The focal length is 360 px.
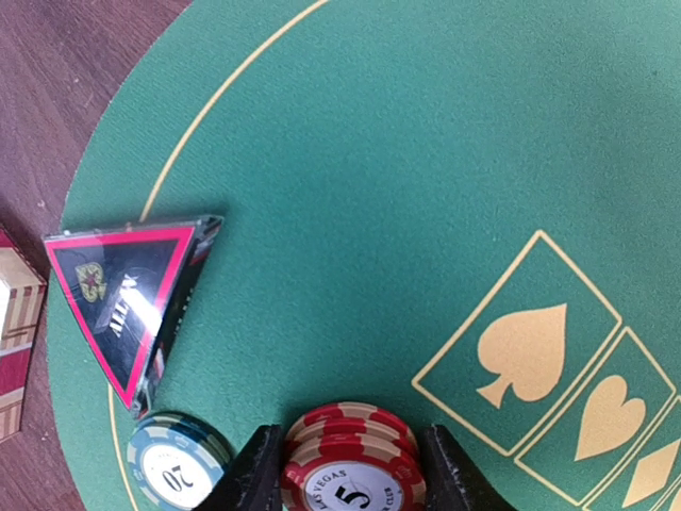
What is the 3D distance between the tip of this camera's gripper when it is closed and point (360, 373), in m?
0.02

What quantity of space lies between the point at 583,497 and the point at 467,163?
12.4 centimetres

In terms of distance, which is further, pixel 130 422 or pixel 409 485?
pixel 130 422

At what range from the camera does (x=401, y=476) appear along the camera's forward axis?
77 millimetres

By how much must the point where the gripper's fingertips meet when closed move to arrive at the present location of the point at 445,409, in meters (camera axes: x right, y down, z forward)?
(0.026, -0.011, 0.000)

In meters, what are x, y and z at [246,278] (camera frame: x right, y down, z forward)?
(-0.027, 0.007, 0.096)

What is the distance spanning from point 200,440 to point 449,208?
0.10m

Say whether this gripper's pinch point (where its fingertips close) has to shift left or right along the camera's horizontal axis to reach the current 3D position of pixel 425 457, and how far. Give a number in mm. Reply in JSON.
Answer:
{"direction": "right", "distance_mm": 19}

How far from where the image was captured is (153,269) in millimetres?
87

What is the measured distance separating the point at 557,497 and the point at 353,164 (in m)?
0.13

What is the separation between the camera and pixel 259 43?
0.09 metres

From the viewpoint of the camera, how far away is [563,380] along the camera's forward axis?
89 mm

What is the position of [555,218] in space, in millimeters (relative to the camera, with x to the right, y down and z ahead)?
(58, -10, 89)

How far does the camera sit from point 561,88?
0.09 m

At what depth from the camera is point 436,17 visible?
89 mm

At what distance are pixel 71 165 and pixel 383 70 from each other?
0.369 ft

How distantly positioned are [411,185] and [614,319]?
75 millimetres

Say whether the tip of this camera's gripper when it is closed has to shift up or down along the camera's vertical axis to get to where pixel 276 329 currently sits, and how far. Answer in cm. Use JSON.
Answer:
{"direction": "up", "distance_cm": 3.4}

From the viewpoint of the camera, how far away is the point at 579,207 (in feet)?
0.29

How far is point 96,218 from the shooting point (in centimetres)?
10.0

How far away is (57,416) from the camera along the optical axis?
4.14 inches

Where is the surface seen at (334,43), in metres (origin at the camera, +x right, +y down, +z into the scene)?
(-0.003, -0.061, 0.092)

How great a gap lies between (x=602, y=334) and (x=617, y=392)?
0.02 m

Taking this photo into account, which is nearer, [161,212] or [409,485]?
[409,485]
